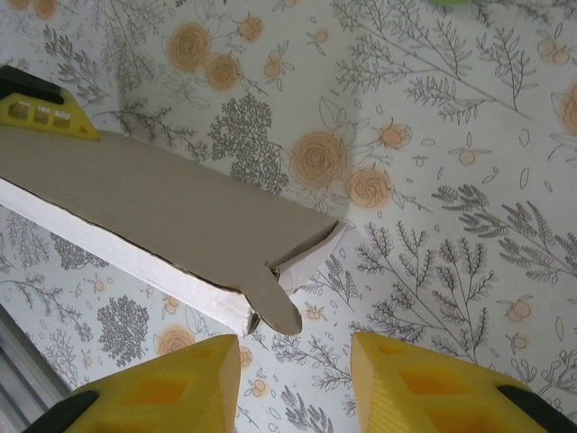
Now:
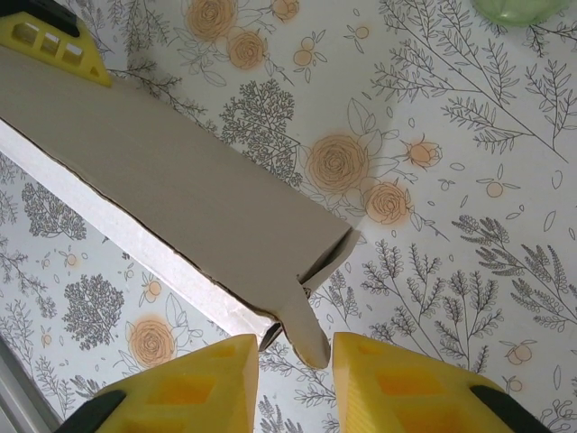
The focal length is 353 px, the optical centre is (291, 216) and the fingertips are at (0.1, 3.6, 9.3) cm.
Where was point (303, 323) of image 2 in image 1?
[270, 296]
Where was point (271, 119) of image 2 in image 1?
[253, 129]
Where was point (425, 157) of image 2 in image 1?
[396, 139]
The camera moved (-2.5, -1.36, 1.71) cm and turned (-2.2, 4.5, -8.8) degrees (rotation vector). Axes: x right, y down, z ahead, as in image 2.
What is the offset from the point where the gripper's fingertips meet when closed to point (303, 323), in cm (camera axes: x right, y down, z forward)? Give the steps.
Same point in image 1: (270, 296)
Lens distortion: small
Without the rotation = (270, 296) rotated by (2.2, -4.5, 8.8) degrees = (231, 276)
Shift in x = 231 - 303 = -72 px
Pixels from centre = 231 - 291 = -60 px
Depth = (focal length * move right - pixels from centre * move ahead) / shift = (353 * (-2.5) - (-60) * 1.71) / (-72) = (-882.5 - (-102.6)) / (-72) = -779.9 / (-72) = 10.8 cm
Right of the camera = (x - centre x) * depth / focal length = (303 - 291) * 10.8 / 353 = 0.4 cm
Down from the camera = (y - centre y) * depth / focal length = (323 - 216) * 10.8 / 353 = 3.3 cm
Offset = (right, down, depth) - fingertips = (0.4, 3.3, 10.8) - (0.1, 3.6, 9.3) = (0.3, -0.3, 1.5) cm
Between the fingers? maybe
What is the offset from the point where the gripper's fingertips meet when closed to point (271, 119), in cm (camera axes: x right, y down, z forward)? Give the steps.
Same point in image 1: (253, 129)
Lens distortion: small
Without the rotation = (253, 129) rotated by (2.2, -4.5, 8.8) degrees = (239, 106)
Shift in x = 239 - 271 = -32 px
Pixels from centre = 239 - 291 = -52 px
Depth = (focal length * move right - pixels from centre * move ahead) / shift = (353 * (-2.5) - (-52) * 1.71) / (-32) = (-882.5 - (-88.92)) / (-32) = -793.58 / (-32) = 24.8 cm
Right of the camera = (x - centre x) * depth / focal length = (271 - 291) * 24.8 / 353 = -1.4 cm
Down from the camera = (y - centre y) * depth / focal length = (119 - 216) * 24.8 / 353 = -6.8 cm
Offset = (right, down, depth) - fingertips = (-1.4, -6.8, 24.8) - (0.1, 3.6, 9.3) = (-1.5, -10.4, 15.5) cm
Between the fingers? no
